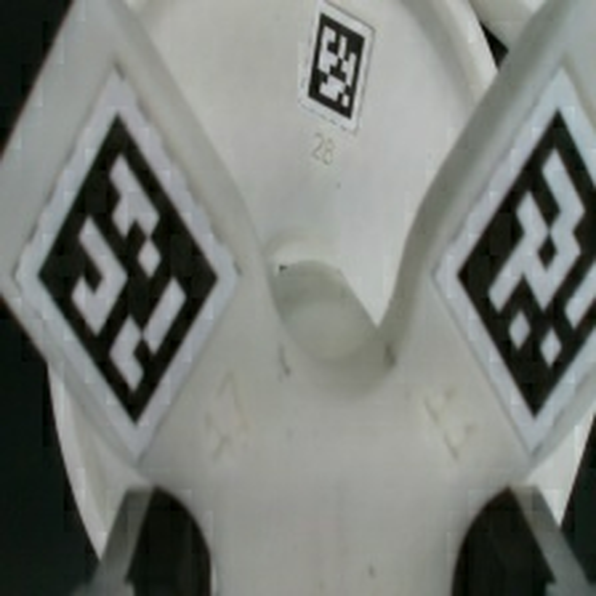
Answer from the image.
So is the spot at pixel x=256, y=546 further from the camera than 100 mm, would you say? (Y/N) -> N
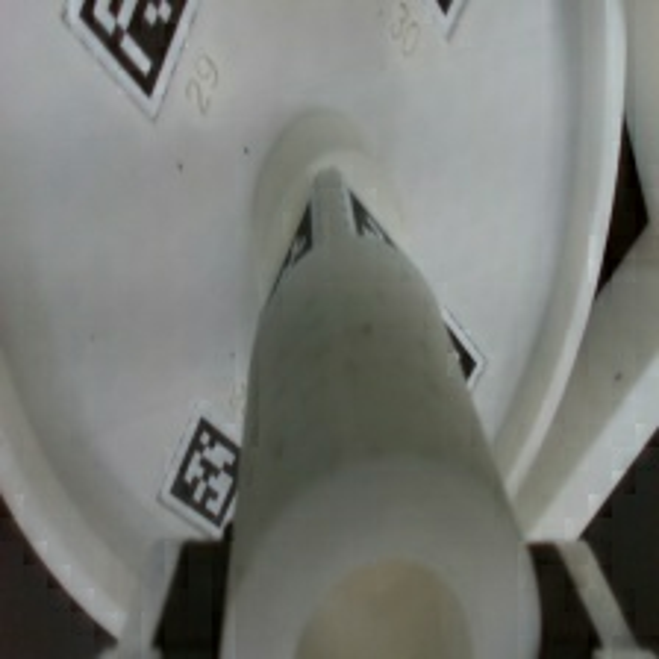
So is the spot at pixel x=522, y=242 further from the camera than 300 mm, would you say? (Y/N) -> N
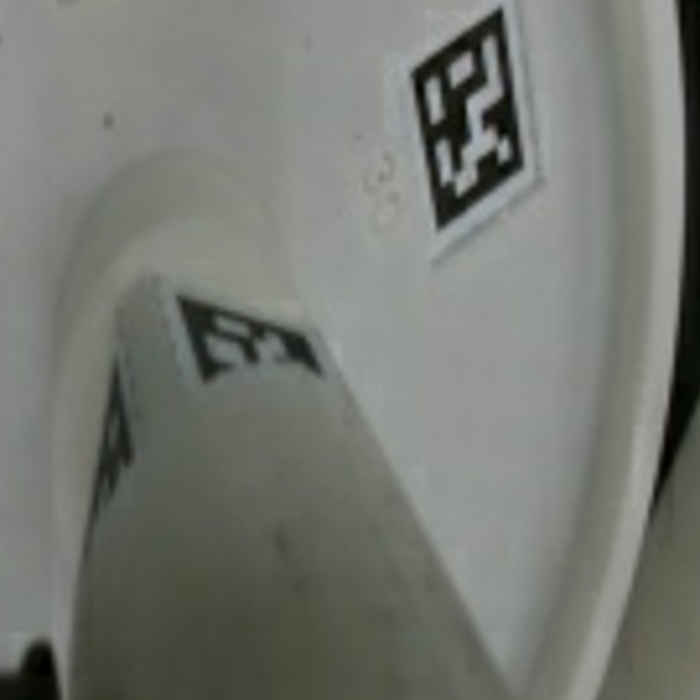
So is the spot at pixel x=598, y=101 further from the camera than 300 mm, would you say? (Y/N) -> N
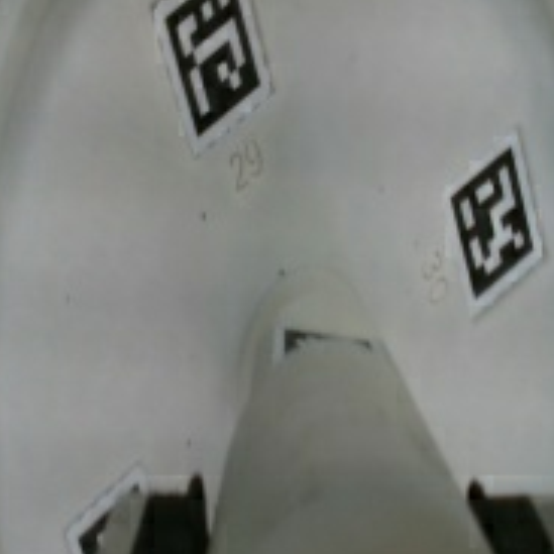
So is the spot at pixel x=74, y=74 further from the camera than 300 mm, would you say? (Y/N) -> N
